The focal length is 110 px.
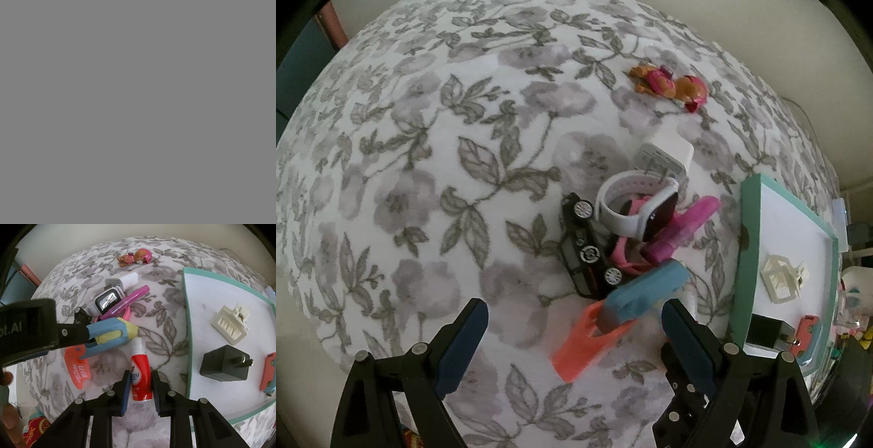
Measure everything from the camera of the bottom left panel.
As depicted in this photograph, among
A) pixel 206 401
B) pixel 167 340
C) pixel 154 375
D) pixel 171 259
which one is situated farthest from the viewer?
pixel 171 259

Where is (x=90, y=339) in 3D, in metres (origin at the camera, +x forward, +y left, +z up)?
(0.113, 0.056, 0.007)

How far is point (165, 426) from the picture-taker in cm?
10.5

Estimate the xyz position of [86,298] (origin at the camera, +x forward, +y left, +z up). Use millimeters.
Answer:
(190, 112, 99)

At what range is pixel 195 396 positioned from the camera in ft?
0.355

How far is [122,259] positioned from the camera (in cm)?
19.0

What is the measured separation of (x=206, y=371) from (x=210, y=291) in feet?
0.467

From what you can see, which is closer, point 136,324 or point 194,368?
point 194,368

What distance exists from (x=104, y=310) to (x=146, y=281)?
10.0 cm

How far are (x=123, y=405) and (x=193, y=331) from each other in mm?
121

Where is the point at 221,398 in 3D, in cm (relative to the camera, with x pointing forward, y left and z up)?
(9.8, -11.1, -7.2)

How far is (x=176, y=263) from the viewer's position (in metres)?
0.177

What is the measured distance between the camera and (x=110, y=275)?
19.9cm

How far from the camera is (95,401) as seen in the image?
0.067m

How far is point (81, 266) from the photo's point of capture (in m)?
0.262

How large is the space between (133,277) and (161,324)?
0.096 m

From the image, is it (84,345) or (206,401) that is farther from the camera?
(84,345)

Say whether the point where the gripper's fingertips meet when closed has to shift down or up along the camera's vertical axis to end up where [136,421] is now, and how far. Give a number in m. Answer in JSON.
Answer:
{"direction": "down", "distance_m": 0.063}

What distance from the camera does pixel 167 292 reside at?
0.519 feet

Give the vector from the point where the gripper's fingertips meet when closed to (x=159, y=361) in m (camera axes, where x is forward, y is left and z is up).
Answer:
(0.003, -0.023, 0.016)

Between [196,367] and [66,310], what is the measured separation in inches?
11.00

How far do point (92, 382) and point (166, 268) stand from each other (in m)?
0.254

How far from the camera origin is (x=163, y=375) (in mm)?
126

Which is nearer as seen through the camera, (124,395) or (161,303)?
(124,395)

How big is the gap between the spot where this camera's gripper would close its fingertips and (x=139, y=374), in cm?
2.2

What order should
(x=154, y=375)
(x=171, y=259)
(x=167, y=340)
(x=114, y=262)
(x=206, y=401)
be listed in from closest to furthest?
(x=206, y=401)
(x=154, y=375)
(x=167, y=340)
(x=171, y=259)
(x=114, y=262)

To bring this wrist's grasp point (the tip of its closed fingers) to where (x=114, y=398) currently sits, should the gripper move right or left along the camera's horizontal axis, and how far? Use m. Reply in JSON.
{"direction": "left", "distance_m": 0.021}
